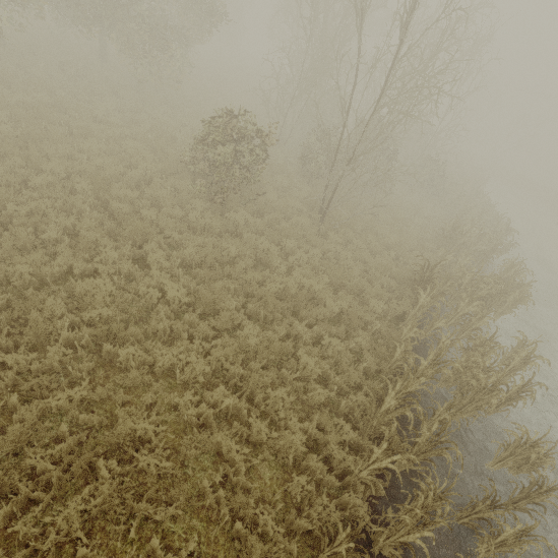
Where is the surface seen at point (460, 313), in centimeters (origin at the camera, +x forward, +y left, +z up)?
(1053, -588, -109)

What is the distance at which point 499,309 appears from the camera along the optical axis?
12.7 m

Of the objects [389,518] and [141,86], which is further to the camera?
[141,86]

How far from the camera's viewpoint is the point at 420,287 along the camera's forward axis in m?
10.8

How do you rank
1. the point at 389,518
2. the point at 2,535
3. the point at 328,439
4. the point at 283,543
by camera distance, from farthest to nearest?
the point at 328,439 → the point at 389,518 → the point at 283,543 → the point at 2,535

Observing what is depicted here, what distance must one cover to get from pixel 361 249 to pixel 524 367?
6.06 meters

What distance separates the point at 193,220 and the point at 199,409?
5850mm

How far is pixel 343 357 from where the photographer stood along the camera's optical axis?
809 cm

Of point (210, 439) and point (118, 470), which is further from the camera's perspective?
point (210, 439)

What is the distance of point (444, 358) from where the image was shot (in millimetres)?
9858

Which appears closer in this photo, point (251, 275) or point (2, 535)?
point (2, 535)

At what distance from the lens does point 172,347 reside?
6.55 m

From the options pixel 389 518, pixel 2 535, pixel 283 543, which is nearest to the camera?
pixel 2 535

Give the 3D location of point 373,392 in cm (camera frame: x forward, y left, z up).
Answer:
(754, -216, -257)

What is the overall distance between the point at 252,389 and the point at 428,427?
399cm

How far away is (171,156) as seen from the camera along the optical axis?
40.2 ft

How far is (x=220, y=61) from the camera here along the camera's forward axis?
33.9 m

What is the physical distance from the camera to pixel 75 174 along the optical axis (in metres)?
9.89

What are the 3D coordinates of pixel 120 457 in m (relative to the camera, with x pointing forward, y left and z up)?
(5.11, 2.41, -2.70)

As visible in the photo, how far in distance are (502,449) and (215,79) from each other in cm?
2839

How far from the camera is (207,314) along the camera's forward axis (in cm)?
781

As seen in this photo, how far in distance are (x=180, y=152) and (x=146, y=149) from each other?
128 centimetres

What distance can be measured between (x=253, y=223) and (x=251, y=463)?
7.13 m
